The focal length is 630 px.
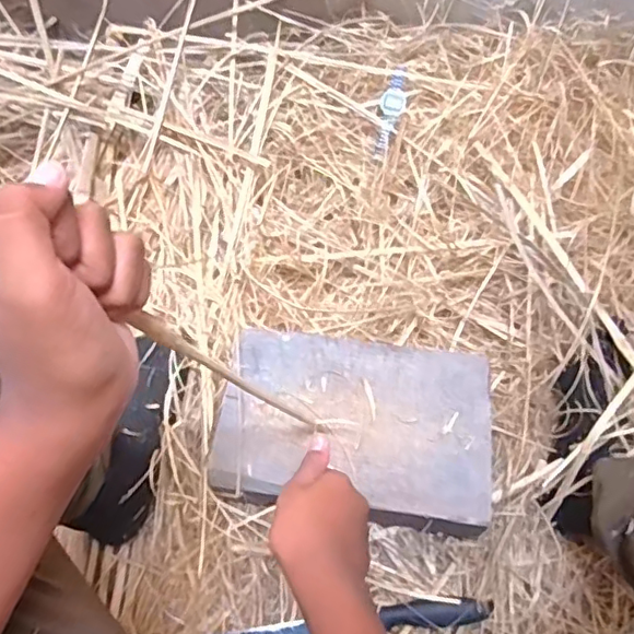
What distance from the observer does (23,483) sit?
0.265 m

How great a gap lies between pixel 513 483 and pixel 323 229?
15.35 inches

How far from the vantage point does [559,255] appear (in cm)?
74.2

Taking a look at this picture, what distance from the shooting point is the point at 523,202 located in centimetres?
76.6

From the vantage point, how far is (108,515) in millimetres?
638

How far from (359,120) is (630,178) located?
0.365 metres

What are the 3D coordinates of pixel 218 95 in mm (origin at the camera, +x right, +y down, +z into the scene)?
(-144, -321, 909)

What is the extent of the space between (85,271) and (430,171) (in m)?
0.601

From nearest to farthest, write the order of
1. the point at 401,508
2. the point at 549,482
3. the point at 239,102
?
1. the point at 401,508
2. the point at 549,482
3. the point at 239,102

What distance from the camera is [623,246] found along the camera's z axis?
2.555 feet

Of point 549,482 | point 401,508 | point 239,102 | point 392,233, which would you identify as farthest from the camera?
point 239,102

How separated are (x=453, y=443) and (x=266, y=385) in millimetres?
200

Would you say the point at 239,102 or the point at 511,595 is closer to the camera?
the point at 511,595

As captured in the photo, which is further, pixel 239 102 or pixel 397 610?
pixel 239 102

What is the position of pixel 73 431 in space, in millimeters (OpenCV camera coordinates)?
(-105, 49, 271)

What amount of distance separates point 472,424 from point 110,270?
43.9cm

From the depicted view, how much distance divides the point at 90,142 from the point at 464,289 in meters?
0.558

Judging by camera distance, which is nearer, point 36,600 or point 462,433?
point 36,600

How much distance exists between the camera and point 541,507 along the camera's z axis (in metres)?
0.680

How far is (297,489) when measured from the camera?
493mm

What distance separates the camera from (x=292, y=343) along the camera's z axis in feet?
2.220

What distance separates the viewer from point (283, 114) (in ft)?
2.809

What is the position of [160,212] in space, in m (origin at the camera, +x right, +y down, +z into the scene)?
(-0.216, -0.144, 0.864)
